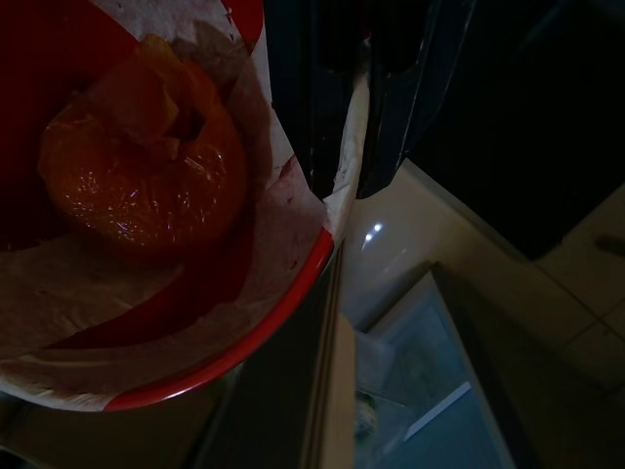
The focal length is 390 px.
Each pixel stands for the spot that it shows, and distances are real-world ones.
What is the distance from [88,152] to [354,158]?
0.12 meters

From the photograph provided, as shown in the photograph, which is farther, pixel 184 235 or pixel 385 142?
pixel 184 235

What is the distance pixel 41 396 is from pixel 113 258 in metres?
0.08

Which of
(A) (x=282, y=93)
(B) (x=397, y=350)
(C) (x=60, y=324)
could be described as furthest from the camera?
(B) (x=397, y=350)

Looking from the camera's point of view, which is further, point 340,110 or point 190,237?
point 190,237

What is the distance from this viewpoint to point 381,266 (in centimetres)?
80.8

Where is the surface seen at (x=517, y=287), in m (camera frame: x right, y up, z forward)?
(0.420, -0.097, 0.796)

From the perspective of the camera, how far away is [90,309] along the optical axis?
16.5 cm

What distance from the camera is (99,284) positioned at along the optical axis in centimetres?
17.2

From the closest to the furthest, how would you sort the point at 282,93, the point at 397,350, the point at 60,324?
the point at 282,93 → the point at 60,324 → the point at 397,350

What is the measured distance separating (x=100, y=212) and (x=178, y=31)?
100mm

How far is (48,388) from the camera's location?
0.345 feet

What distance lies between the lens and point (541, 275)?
78.2cm

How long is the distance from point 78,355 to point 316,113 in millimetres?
125

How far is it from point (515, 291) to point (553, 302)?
8.3 cm

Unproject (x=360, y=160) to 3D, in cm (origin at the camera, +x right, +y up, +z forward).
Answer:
(0.9, 1.6, 7.6)

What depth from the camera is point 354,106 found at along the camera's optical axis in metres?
0.07

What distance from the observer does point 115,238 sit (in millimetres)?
159

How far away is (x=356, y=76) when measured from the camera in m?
0.07

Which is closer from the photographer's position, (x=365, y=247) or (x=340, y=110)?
(x=340, y=110)

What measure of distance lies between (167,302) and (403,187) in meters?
0.63

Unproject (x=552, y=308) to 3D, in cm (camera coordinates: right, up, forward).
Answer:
(49.9, -14.1, 80.4)

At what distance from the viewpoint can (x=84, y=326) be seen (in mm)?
158
